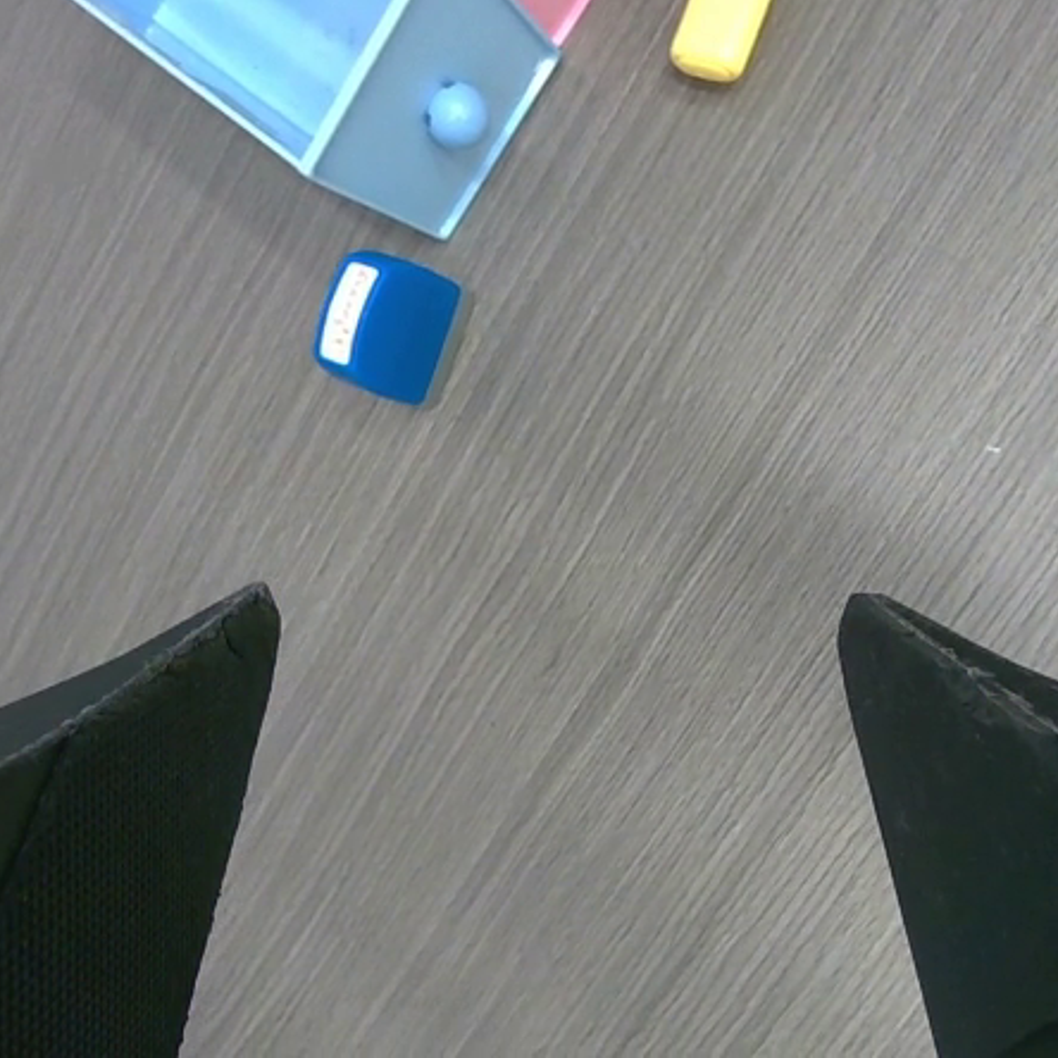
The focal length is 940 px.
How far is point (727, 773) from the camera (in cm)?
28.2
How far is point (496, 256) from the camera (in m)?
0.315
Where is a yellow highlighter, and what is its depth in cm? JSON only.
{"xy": [725, 46], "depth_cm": 27.5}
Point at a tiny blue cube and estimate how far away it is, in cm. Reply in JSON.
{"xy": [391, 313], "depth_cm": 27.8}
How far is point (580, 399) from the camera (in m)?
0.303
